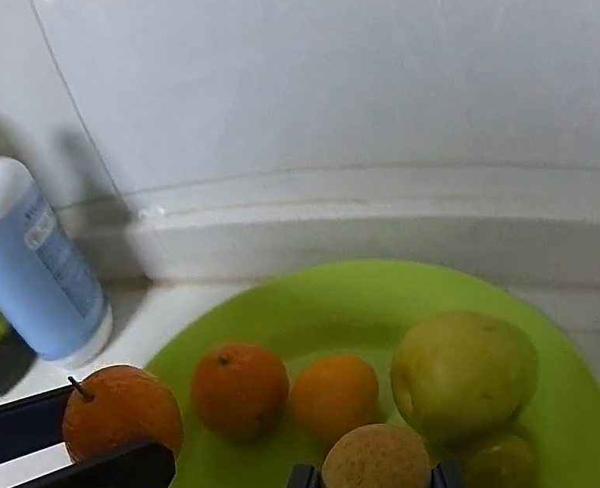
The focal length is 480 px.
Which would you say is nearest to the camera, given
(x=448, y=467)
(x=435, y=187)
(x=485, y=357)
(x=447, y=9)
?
(x=448, y=467)

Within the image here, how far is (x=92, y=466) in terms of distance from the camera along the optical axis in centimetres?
10.6

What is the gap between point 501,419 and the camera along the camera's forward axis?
145 mm

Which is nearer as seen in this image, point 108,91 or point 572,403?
point 572,403

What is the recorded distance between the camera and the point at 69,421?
12.9 cm

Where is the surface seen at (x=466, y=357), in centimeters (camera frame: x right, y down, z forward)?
(5.4, 3.6, 14.7)

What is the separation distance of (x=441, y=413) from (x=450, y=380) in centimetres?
1.2

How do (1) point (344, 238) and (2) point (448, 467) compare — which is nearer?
(2) point (448, 467)

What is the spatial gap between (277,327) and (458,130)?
0.127 m

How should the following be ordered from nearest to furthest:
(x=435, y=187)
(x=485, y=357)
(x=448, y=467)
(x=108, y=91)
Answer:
(x=448, y=467)
(x=485, y=357)
(x=435, y=187)
(x=108, y=91)

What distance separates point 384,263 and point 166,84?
147 mm

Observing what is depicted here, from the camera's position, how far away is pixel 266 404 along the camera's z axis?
0.184 meters

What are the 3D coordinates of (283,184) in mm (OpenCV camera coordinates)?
(-9, -32, 258)

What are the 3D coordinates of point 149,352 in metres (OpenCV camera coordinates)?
(-0.090, 0.060, 0.269)

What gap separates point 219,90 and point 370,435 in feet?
0.606

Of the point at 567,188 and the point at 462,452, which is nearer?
the point at 462,452

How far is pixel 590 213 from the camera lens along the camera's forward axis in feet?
0.641

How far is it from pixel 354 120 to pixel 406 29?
0.052 m

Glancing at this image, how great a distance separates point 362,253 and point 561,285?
0.347ft

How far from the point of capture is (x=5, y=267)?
8.83 inches

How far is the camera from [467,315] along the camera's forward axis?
16.0 cm

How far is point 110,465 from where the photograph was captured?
110mm

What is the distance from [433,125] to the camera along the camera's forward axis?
211 millimetres
